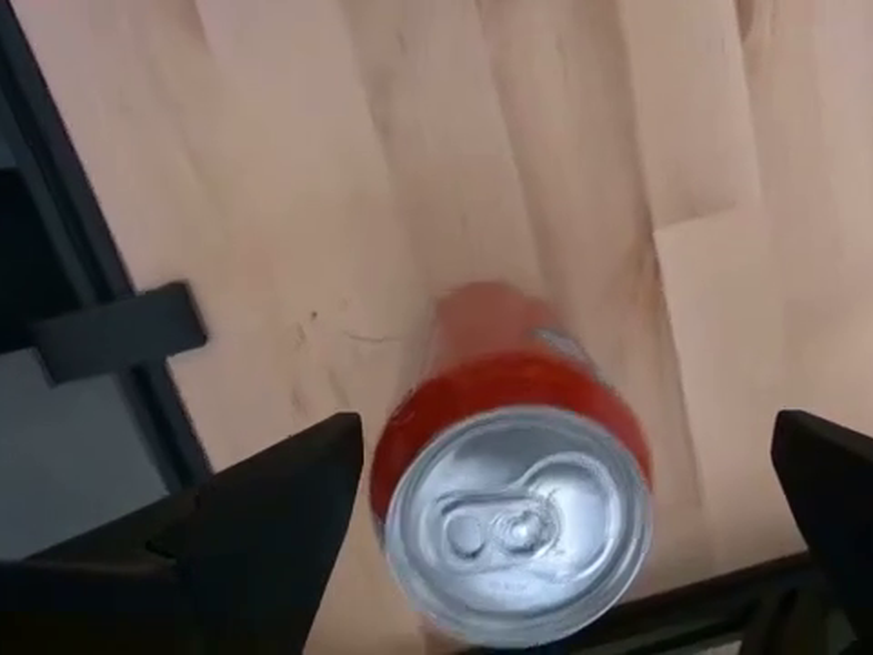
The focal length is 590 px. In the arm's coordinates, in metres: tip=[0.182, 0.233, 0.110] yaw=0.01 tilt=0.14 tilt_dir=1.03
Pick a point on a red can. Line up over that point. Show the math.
Red can: pixel (510, 477)
Spot straight below the gripper: (568, 412)
Gap right in the image ≈ -0.012 m
Gap up in the image ≈ -0.013 m
Image right, in the arm's axes = (cos(yaw), sin(yaw)) = (cos(0.01), sin(0.01)) = (1.000, 0.010)
Image up, in the arm's axes = (-sin(yaw), cos(yaw)) = (-0.010, 1.000)
Move = gap right × image right + gap up × image up = -0.012 × (1.000, 0.010) + (-0.013) × (-0.010, 1.000) = (-0.012, -0.013) m
Goal = tip + move = (0.182, 0.233) + (-0.012, -0.013) = (0.170, 0.220) m
Distance to move = √((-0.012)² + (-0.013)²) = 0.018 m
Lined up already (within 0.02 m)? 0.018 < 0.02, so yes
